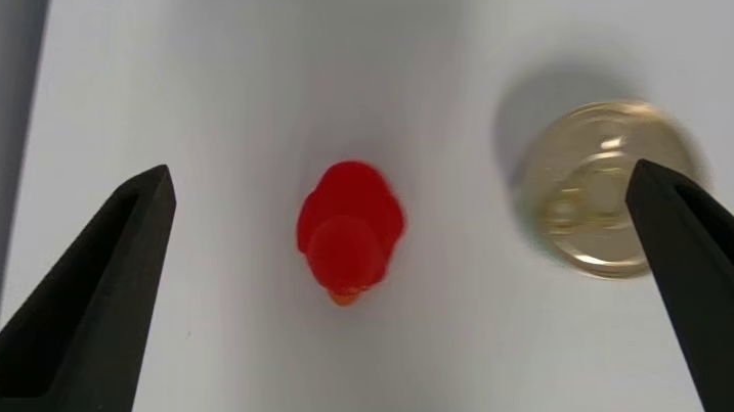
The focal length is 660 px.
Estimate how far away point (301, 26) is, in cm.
29.2
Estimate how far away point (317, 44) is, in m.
0.291
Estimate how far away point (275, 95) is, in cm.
28.9
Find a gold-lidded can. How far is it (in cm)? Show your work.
Position in the image: (583, 155)
Edges: (560, 256), (653, 108)
Span in pixels = √((653 - 560)² + (256 - 108)²) = 175 px
Actual span ≈ 6.6 cm
Distance = focal length × actual span / span in pixels = 660 × 6.6 / 175 = 24.9 cm
